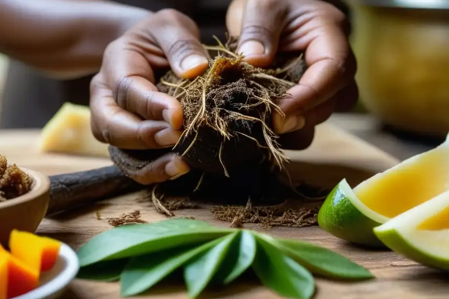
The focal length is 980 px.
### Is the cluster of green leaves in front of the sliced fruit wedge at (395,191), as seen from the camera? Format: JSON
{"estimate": true}

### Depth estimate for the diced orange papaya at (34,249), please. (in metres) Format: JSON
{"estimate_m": 0.494}

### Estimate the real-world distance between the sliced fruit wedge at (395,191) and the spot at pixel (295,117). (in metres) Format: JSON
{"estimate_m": 0.086}

